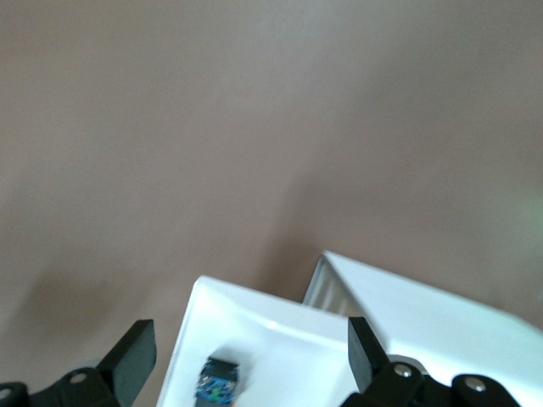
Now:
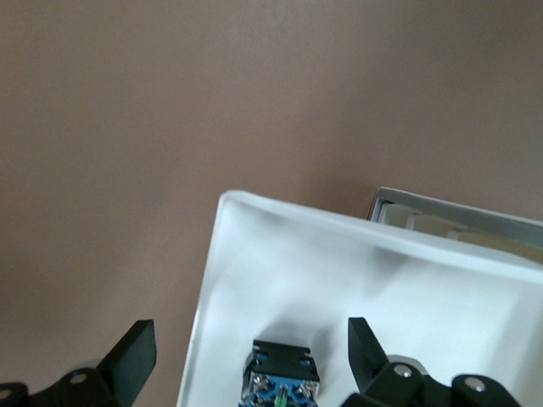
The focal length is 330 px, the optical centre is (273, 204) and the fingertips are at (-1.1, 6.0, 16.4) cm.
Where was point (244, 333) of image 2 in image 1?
[203, 353]
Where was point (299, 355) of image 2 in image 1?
[231, 368]
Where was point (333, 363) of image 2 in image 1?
[251, 375]
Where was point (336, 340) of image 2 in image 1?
[253, 362]
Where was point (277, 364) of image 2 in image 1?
[218, 371]
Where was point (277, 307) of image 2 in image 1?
[224, 340]
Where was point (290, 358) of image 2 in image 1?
[225, 368]
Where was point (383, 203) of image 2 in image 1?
[322, 263]
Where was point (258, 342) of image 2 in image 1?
[210, 358]
